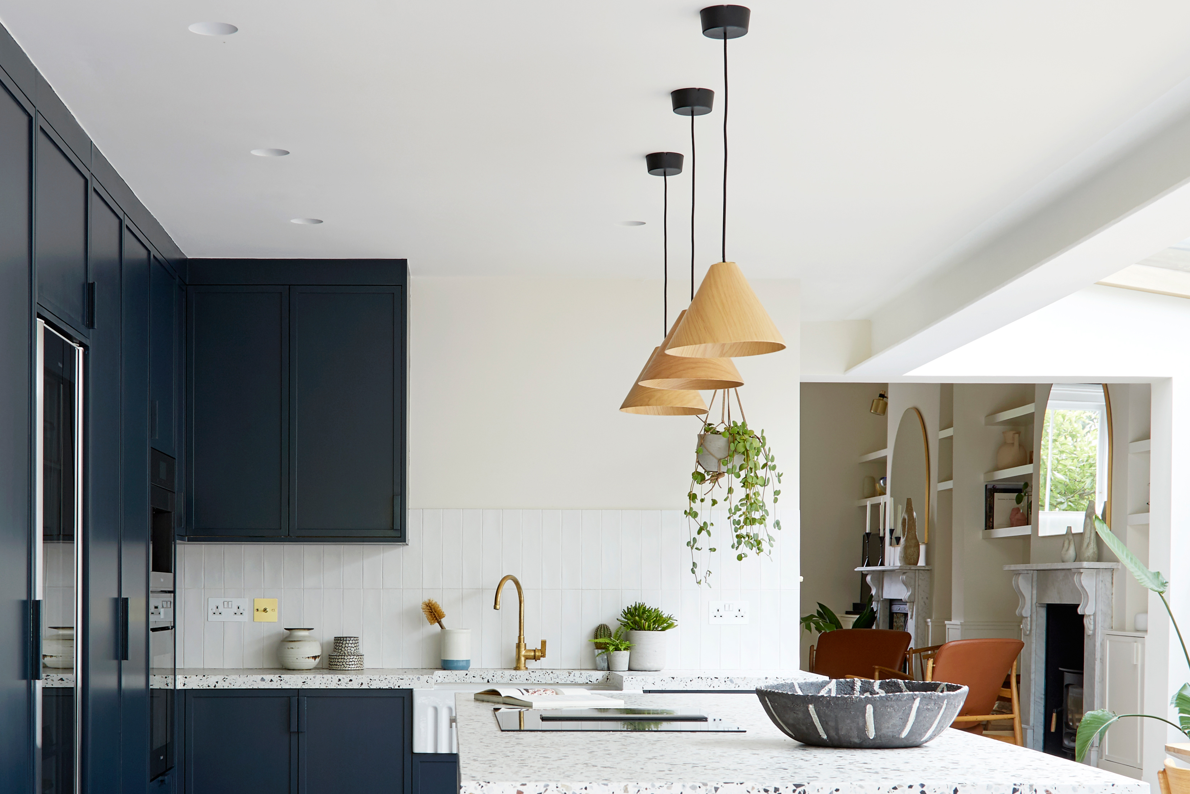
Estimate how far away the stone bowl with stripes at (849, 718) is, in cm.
298.2
